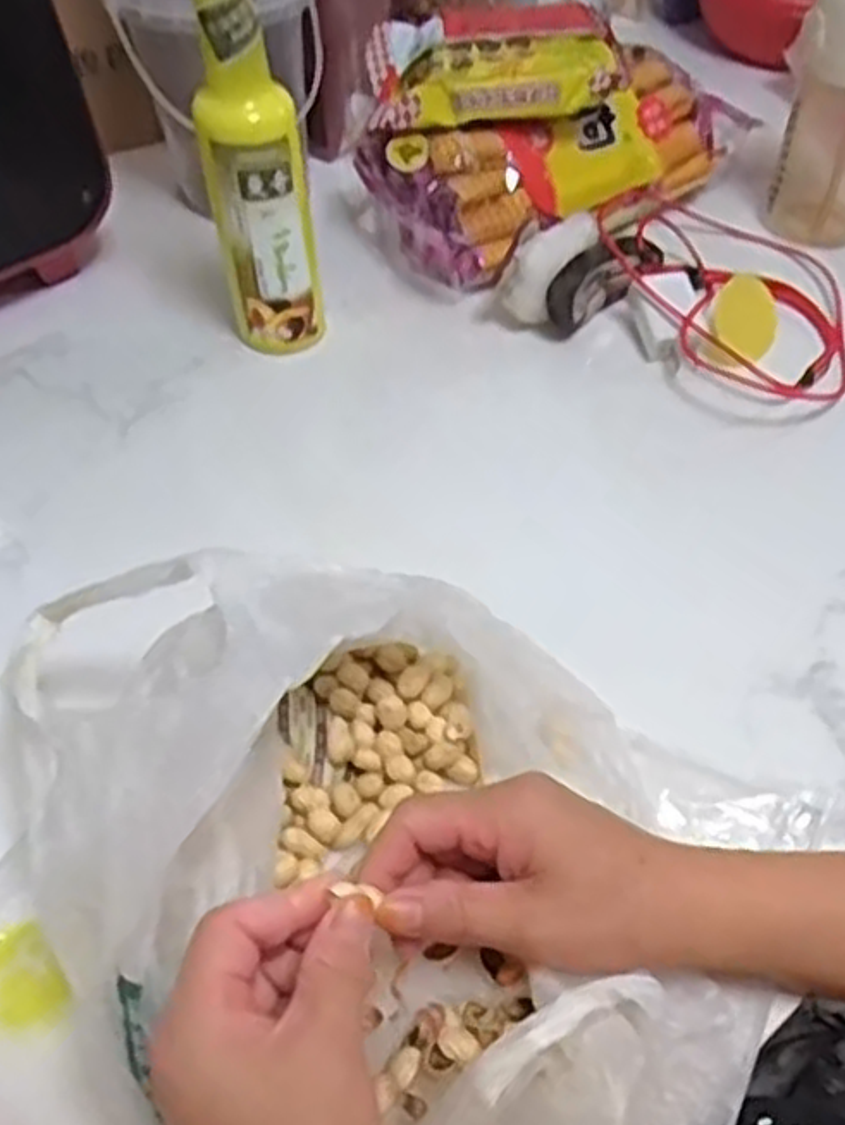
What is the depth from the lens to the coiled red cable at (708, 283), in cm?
68.4
